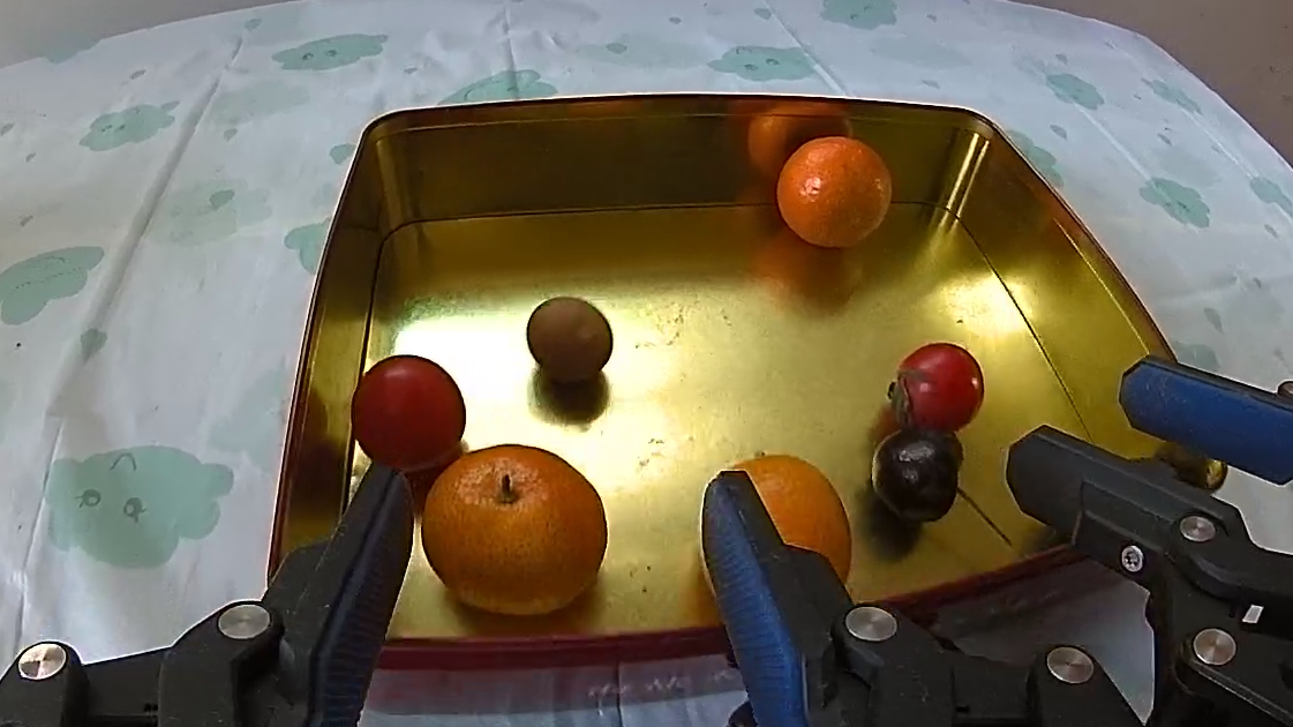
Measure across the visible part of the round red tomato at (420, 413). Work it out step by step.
Real size ≈ 2.9 cm
Edge pixels: (352, 413), (465, 413)
Size in pixels = 465 - 352 = 113 px
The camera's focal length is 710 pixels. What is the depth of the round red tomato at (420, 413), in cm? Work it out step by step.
Distance = focal length * real size / size in pixels = 710 * 2.9 / 113 = 18.2 cm
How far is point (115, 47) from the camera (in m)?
0.403
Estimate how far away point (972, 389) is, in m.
0.179
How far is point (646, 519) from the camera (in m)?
0.179
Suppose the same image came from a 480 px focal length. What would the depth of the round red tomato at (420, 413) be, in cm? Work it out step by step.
Distance = focal length * real size / size in pixels = 480 * 2.9 / 113 = 12.3 cm
